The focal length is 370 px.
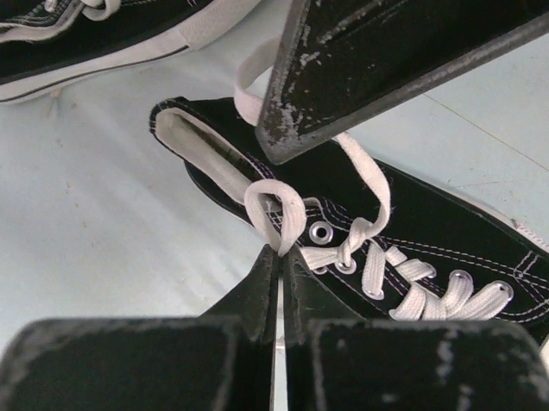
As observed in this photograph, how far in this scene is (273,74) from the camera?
0.096 metres

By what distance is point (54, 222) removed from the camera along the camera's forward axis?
266 millimetres

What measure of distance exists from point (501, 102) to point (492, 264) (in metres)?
0.095

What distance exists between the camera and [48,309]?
26.3cm

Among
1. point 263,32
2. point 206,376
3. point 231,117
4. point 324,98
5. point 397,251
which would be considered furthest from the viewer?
point 263,32

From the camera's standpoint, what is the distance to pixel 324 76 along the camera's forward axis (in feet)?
0.304

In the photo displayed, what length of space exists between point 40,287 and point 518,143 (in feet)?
1.048

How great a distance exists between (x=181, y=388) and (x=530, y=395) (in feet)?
0.094

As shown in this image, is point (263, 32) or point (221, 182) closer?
point (221, 182)

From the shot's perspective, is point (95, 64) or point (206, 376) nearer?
point (206, 376)

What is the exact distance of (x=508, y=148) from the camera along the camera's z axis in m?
0.197

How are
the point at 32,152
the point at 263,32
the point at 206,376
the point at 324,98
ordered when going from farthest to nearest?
the point at 32,152 > the point at 263,32 > the point at 324,98 > the point at 206,376

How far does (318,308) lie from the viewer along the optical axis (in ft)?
0.270

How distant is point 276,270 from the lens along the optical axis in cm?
11.4

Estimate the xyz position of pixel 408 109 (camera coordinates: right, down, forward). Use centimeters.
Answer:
(7.7, -5.5, 21.1)

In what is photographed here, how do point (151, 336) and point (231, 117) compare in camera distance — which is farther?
point (231, 117)

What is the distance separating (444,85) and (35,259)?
294 mm

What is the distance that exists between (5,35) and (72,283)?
16.4 centimetres

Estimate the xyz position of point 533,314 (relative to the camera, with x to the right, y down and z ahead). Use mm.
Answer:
(110, 46, 152)

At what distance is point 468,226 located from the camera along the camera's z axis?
0.172m

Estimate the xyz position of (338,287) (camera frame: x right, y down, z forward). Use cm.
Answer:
(2.9, 3.6, 16.4)

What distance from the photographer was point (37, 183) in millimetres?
272

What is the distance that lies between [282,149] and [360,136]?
0.128 m
